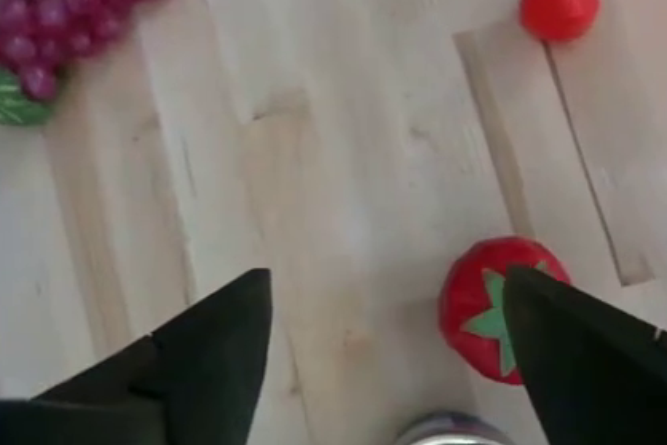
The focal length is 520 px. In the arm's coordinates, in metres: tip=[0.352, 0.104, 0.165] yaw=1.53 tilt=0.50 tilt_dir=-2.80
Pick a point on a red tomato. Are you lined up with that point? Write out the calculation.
Red tomato: at (560, 5)
Where the gripper would land: (435, 276)
Error right in the image ≈ 0.063 m
Error up in the image ≈ 0.130 m
Image right, in the arm's axes = (cos(yaw), sin(yaw)) = (cos(1.53), sin(1.53)) = (0.041, 0.999)
Image up, in the arm's axes = (-sin(yaw), cos(yaw)) = (-0.999, 0.041)
Move = error right * image right + error up * image up = 0.063 * (0.041, 0.999) + 0.130 * (-0.999, 0.041) = (-0.127, 0.068) m
Goal = tip + move = (0.352, 0.104) + (-0.127, 0.068) = (0.225, 0.172) m
Distance to move = sqrt((-0.127)^2 + 0.068^2) = 0.144 m
Lined up (within 0.02 m)? 0.144 >= 0.02, so no
